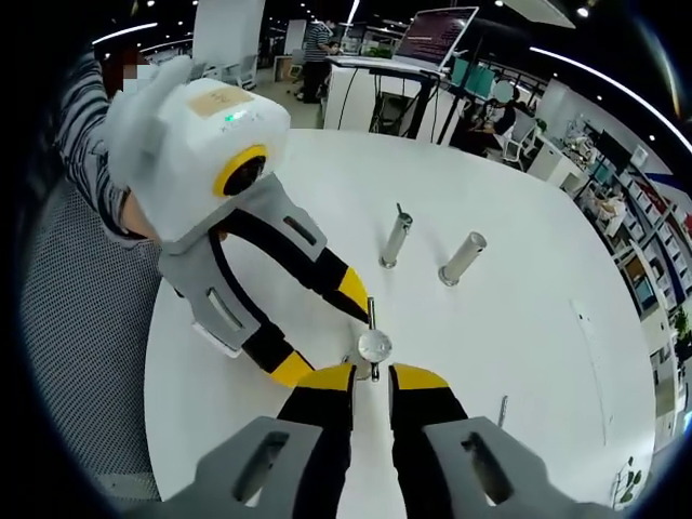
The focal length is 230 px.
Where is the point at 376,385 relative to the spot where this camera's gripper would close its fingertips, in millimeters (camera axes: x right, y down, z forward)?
(9, 35, 38)

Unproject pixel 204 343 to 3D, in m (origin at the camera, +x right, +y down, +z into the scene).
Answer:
(-0.133, 0.068, 0.154)

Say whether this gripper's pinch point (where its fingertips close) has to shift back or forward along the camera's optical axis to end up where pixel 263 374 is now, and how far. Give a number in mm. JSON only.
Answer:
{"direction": "forward", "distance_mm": 27}

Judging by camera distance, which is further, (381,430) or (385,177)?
(385,177)

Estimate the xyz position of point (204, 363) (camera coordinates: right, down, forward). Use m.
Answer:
(-0.129, 0.082, 0.144)

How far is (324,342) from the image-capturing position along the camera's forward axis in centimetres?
17.9

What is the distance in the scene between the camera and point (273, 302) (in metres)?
0.191

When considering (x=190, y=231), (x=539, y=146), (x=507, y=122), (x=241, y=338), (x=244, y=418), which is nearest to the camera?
(x=190, y=231)

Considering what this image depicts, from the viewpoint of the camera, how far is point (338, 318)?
0.194 metres

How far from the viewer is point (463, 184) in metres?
0.390

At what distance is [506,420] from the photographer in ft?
0.493

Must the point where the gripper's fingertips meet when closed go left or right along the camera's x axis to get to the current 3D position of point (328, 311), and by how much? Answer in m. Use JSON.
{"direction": "left", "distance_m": 0.032}

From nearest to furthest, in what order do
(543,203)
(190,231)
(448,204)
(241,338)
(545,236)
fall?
(190,231)
(241,338)
(448,204)
(545,236)
(543,203)

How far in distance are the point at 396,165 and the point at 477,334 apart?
304mm

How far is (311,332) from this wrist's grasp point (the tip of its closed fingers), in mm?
72

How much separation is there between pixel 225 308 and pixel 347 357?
0.106 m

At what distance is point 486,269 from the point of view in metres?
0.263

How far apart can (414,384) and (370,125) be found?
206.6 centimetres

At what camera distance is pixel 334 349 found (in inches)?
6.95

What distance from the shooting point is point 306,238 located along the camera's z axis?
5.80 inches

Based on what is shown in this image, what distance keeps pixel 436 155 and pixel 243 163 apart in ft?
1.575

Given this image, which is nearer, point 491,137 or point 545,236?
point 545,236

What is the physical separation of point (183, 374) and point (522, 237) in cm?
49.9

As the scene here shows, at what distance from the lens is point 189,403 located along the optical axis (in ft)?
0.391

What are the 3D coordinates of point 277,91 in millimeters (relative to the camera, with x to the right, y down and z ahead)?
(-1470, -3044, 2985)

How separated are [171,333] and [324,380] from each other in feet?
0.551

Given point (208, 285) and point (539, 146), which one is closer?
point (208, 285)
